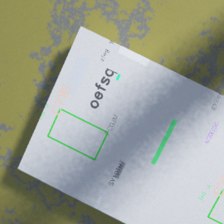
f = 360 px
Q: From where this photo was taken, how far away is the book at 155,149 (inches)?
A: Approximately 14.2 inches
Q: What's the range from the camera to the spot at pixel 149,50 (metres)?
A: Approximately 0.387 metres
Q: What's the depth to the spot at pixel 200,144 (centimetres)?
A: Approximately 35.3 centimetres
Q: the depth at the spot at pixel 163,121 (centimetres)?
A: Approximately 35.7 centimetres
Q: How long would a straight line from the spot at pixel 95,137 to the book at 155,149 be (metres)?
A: Approximately 0.061 metres
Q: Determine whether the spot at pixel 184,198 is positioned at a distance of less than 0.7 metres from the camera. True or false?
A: True
